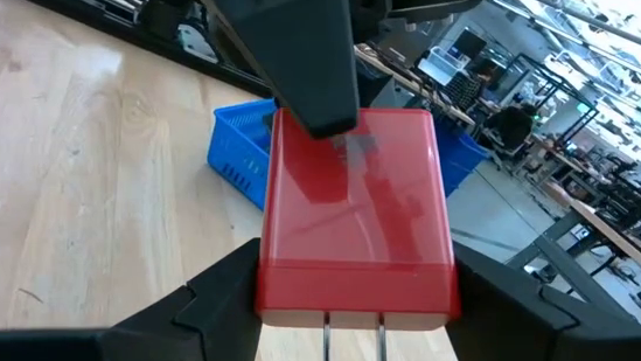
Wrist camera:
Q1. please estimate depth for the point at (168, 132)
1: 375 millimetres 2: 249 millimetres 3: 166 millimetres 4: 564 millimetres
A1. 1

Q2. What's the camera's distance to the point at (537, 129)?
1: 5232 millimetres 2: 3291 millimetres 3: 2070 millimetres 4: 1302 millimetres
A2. 1

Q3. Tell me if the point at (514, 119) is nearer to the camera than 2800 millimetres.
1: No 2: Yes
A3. 1

